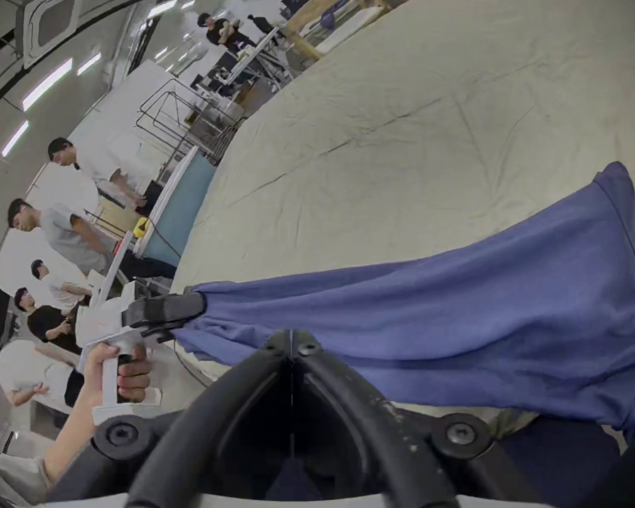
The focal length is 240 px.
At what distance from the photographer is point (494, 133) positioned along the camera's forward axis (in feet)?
0.766

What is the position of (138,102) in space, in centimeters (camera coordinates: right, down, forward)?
(-437.0, -364.6, 409.8)

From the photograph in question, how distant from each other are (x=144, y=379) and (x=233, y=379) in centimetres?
34.1

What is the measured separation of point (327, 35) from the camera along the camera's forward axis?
4.622ft

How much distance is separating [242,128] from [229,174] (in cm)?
44.5

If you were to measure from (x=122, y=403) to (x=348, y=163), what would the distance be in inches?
20.77

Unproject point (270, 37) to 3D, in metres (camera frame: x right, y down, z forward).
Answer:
(-0.316, -1.608, 1.314)

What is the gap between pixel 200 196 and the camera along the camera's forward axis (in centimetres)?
103.2

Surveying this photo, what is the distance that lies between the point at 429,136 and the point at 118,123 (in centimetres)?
640.3

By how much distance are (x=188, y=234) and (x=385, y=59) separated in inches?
39.34

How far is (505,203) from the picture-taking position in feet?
0.680

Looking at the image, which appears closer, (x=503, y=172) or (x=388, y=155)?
(x=503, y=172)

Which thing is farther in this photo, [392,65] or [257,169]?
[257,169]

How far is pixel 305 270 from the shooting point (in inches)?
15.04

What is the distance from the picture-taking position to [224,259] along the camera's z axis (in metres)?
0.602

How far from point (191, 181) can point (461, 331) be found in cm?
115.9

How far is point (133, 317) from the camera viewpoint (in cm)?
26.7

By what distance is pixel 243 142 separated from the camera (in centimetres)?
97.4

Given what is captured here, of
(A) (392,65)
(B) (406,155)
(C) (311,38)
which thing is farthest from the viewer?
(C) (311,38)

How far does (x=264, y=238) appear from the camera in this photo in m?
0.508

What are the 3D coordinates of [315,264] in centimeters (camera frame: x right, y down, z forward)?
(-0.2, 1.7, 37.1)

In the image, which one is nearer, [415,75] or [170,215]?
[415,75]

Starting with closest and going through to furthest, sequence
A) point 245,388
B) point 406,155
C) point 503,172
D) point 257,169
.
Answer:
point 245,388
point 503,172
point 406,155
point 257,169
